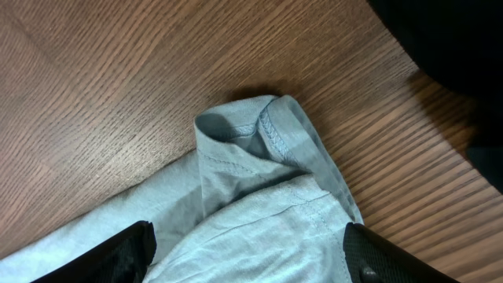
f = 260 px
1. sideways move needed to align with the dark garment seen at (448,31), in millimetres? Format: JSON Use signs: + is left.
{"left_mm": -98}
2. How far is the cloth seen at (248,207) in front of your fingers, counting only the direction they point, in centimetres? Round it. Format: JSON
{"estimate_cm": 6}
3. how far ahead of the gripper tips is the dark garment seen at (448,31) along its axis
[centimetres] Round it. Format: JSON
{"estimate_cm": 7}
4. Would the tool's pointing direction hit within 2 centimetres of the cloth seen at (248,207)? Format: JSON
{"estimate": false}
